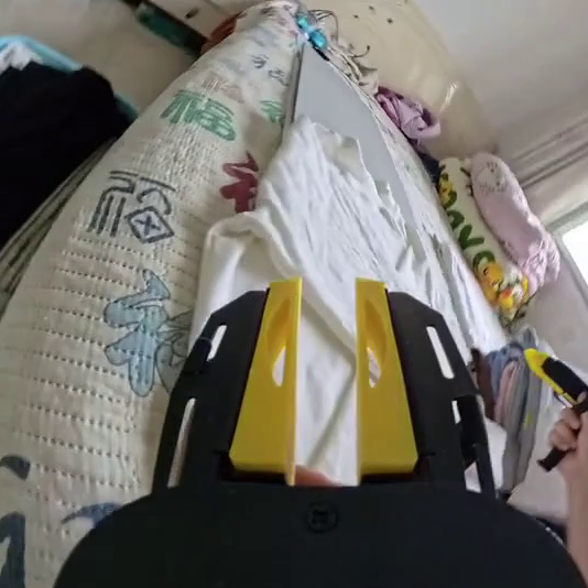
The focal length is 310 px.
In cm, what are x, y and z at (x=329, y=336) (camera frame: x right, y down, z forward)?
(3.4, 4.1, 29.4)

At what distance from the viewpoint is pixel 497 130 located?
204.0cm

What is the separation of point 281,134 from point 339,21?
5.742 ft

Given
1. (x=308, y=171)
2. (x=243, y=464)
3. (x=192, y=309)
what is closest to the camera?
(x=243, y=464)

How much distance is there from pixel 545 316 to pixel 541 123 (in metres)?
1.659

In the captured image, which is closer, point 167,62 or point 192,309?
point 192,309

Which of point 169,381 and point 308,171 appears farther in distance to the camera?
point 308,171

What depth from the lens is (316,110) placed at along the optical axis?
633 millimetres

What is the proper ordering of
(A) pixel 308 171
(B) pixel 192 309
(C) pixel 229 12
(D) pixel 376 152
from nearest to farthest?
(B) pixel 192 309
(A) pixel 308 171
(D) pixel 376 152
(C) pixel 229 12

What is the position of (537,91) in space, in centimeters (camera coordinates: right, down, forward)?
(196.7, -164.8, 167.0)

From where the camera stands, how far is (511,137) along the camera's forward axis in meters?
2.023

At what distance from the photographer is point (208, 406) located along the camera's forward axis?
7.6cm

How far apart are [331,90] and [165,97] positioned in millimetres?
742

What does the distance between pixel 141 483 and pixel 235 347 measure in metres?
0.113

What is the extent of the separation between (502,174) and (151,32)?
6.956 ft

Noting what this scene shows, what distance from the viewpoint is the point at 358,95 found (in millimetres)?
1282

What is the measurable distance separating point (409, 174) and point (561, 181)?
148.2 cm

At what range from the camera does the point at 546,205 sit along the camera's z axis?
1667 millimetres

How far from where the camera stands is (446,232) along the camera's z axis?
126.3 centimetres

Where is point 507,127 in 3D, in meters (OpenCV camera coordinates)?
(1.806, -1.424, 1.999)

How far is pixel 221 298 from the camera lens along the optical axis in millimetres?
224

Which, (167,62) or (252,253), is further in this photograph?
(167,62)

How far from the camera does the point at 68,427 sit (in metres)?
0.129
